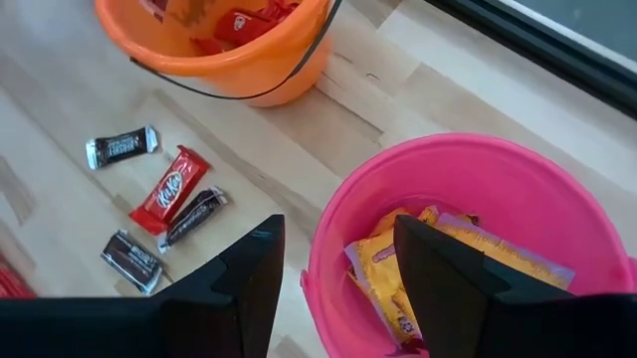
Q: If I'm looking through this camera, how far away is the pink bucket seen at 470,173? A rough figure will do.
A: 19 cm.
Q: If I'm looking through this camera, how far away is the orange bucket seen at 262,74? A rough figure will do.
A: 20 cm.
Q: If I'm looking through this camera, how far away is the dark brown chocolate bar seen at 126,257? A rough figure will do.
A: 31 cm.
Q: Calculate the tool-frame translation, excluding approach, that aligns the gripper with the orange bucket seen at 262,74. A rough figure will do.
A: The gripper should go 5 cm left and 4 cm up.
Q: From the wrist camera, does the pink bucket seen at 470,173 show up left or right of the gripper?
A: Should be right.
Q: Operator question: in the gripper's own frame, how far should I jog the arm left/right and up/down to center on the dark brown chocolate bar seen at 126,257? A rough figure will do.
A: It's 19 cm left and 12 cm down.
